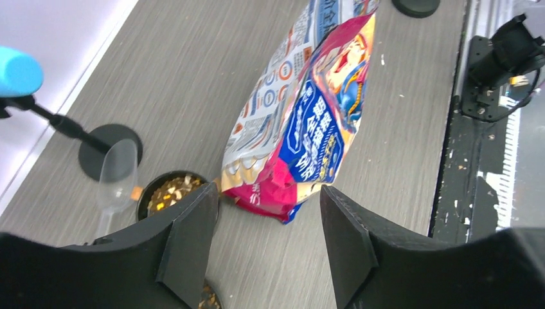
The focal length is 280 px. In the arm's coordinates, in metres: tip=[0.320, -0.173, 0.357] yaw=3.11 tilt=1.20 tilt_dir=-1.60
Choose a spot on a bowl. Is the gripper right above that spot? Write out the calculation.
Bowl: at (171, 175)
Where the gripper would land: (271, 231)
Gap right in the picture: about -0.163 m
Gap up in the picture: about 0.084 m
Picture right, in the arm's axes = (cos(yaw), sin(yaw)) = (cos(3.11), sin(3.11)) = (-1.000, 0.032)
Picture up, in the arm's axes = (-sin(yaw), cos(yaw)) = (-0.032, -1.000)
Move = gap right * picture right + gap up * picture up = -0.163 * (-1.000, 0.032) + 0.084 * (-0.032, -1.000) = (0.160, -0.089) m
New position = tip + move = (0.320, -0.173) + (0.160, -0.089) = (0.480, -0.262) m
Distance to move = sqrt(0.160^2 + (-0.089)^2) = 0.183 m
Lined up (within 0.02 m)? 0.183 >= 0.02, so no
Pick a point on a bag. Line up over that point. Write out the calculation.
Bag: at (294, 132)
Where the gripper would land: (271, 231)
Gap right in the picture: about 0.023 m
Gap up in the picture: about 0.070 m
Picture right, in the arm's axes = (cos(yaw), sin(yaw)) = (cos(3.11), sin(3.11)) = (-1.000, 0.032)
Picture up, in the arm's axes = (-sin(yaw), cos(yaw)) = (-0.032, -1.000)
Move = gap right * picture right + gap up * picture up = 0.023 * (-1.000, 0.032) + 0.070 * (-0.032, -1.000) = (-0.025, -0.069) m
New position = tip + move = (0.320, -0.173) + (-0.025, -0.069) = (0.295, -0.242) m
Distance to move = sqrt((-0.025)^2 + (-0.069)^2) = 0.073 m
Lined up before moving (within 0.02 m)? 0.073 >= 0.02, so no
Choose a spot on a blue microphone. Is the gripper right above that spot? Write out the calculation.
Blue microphone: at (21, 73)
Where the gripper would land: (271, 231)
Gap right in the picture: about -0.216 m
Gap up in the picture: about 0.113 m
Picture right, in the arm's axes = (cos(yaw), sin(yaw)) = (cos(3.11), sin(3.11)) = (-1.000, 0.032)
Picture up, in the arm's axes = (-sin(yaw), cos(yaw)) = (-0.032, -1.000)
Move = gap right * picture right + gap up * picture up = -0.216 * (-1.000, 0.032) + 0.113 * (-0.032, -1.000) = (0.212, -0.120) m
New position = tip + move = (0.320, -0.173) + (0.212, -0.120) = (0.532, -0.293) m
Distance to move = sqrt(0.212^2 + (-0.120)^2) = 0.244 m
Lined up (within 0.02 m)? 0.244 >= 0.02, so no
